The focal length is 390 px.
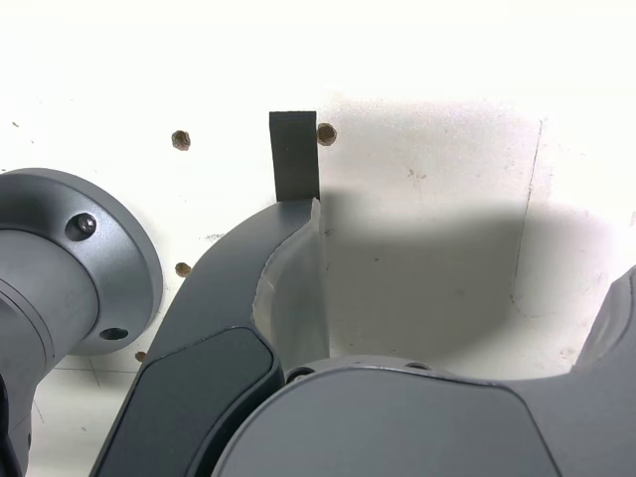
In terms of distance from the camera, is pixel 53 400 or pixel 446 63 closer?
pixel 446 63

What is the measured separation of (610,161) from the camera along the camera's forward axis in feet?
0.520

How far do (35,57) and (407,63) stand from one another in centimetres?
15.5

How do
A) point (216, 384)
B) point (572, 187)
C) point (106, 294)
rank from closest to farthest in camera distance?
point (216, 384) < point (572, 187) < point (106, 294)

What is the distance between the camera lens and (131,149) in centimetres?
17.5

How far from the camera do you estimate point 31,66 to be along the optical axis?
16.3 cm

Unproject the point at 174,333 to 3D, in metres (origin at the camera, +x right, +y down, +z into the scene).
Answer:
(-0.028, 0.019, 0.077)

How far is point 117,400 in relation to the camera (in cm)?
24.6

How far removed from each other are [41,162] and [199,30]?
0.329 ft

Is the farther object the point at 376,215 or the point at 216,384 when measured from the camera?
the point at 376,215

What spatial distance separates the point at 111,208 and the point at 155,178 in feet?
0.083

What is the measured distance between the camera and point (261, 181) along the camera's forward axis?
17.6 centimetres

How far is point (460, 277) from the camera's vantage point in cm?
18.7

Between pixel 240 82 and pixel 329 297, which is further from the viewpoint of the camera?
pixel 329 297

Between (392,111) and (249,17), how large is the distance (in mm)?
66

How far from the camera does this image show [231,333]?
0.246 ft

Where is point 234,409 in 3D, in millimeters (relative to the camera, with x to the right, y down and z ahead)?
(-13, 27, 62)

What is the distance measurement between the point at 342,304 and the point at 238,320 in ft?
0.415

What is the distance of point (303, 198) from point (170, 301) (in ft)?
0.310

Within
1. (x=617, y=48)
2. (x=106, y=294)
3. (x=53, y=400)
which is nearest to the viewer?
(x=617, y=48)

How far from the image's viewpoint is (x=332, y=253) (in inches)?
7.38

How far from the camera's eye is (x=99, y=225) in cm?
17.7

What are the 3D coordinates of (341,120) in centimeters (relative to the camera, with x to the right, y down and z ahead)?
(1.1, -4.9, 16.1)
